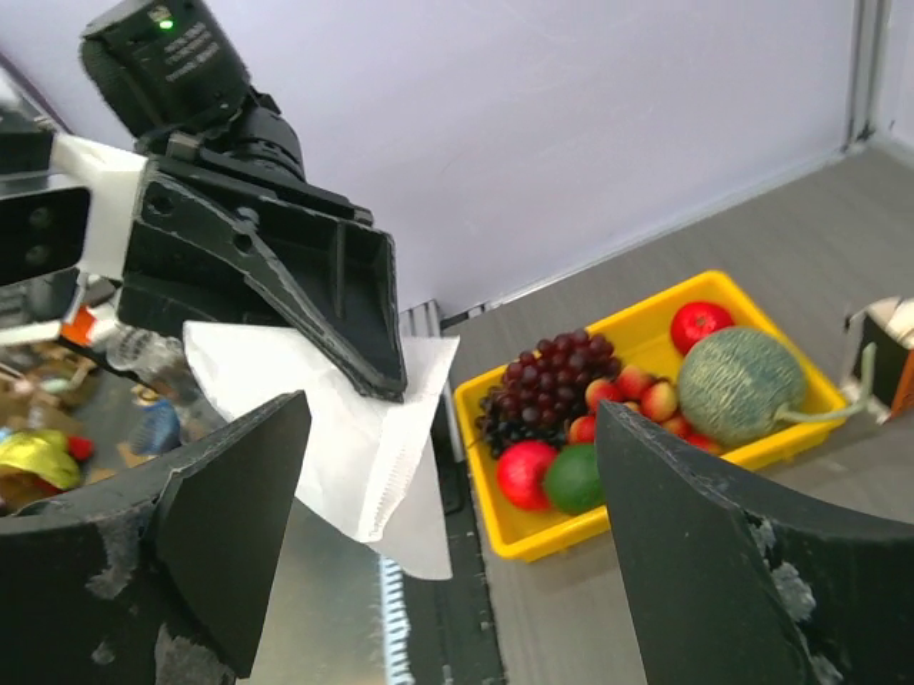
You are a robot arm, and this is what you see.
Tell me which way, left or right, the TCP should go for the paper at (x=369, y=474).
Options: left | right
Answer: left
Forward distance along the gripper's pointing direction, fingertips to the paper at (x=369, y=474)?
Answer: 0.8 cm
